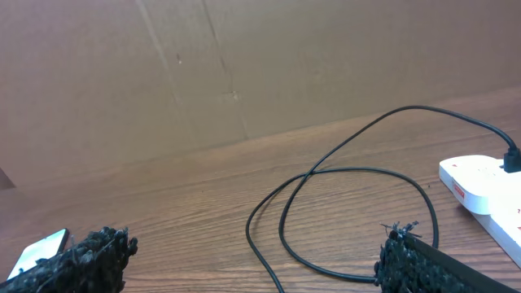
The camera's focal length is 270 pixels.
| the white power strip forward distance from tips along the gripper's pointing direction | 15.1 cm |
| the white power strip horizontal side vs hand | right |
